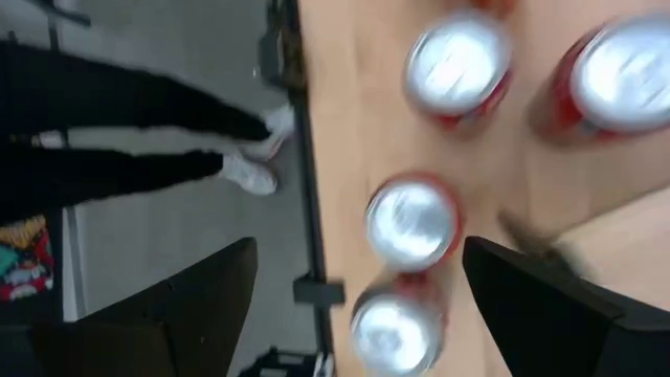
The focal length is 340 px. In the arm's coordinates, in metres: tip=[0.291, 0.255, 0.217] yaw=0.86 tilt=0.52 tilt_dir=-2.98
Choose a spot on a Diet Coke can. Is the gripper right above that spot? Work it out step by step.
Diet Coke can: pixel (415, 220)
Going straight down, the gripper lands at: (418, 216)
Error right in the image ≈ -0.002 m
Error up in the image ≈ -0.003 m
Image right, in the arm's axes = (cos(yaw), sin(yaw)) = (cos(0.86), sin(0.86)) = (0.652, 0.758)
Image up, in the arm's axes = (-sin(yaw), cos(yaw)) = (-0.758, 0.652)
Move = error right · image right + error up · image up = -0.002 · (0.652, 0.758) + (-0.003) · (-0.758, 0.652) = (0.001, -0.003) m
New position = tip + move = (0.291, 0.255) + (0.001, -0.003) = (0.292, 0.252) m
Distance to move = √(0.001² + (-0.003)²) = 0.003 m
Lined up (within 0.02 m)? 0.003 < 0.02, so yes
